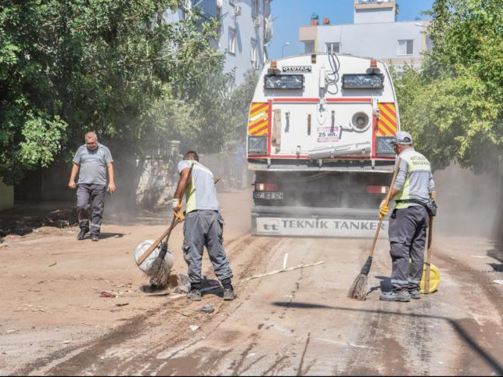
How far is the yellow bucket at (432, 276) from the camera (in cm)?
798.0
